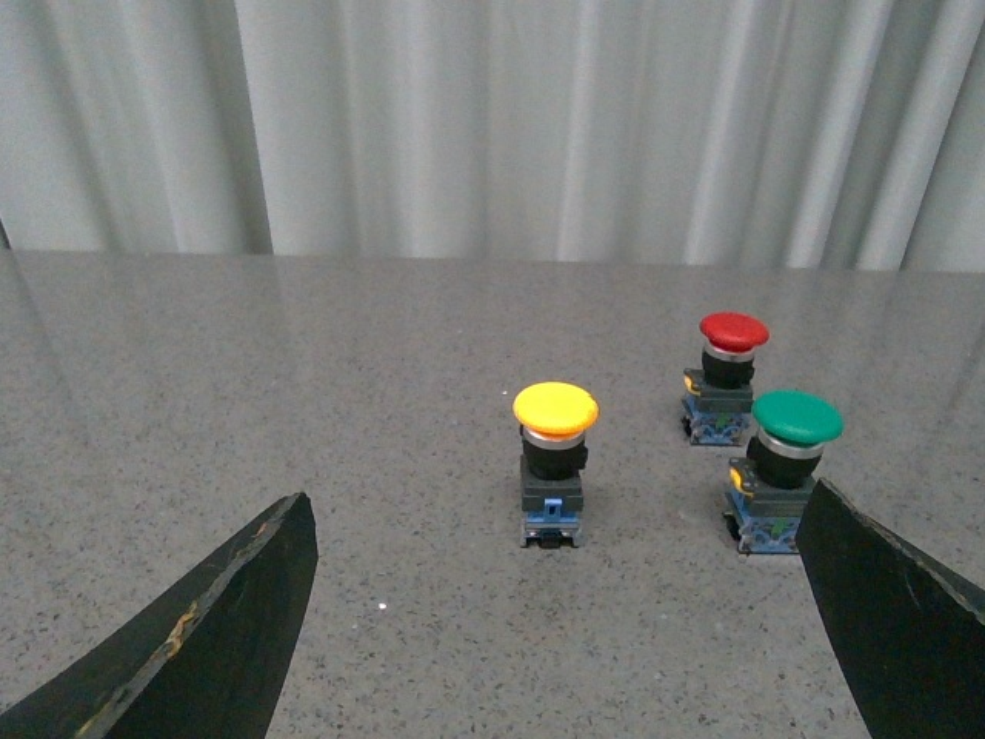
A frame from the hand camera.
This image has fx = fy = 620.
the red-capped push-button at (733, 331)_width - 36 millimeters
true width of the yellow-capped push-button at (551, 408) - 37 millimeters
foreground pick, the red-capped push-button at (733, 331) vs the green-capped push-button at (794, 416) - The green-capped push-button
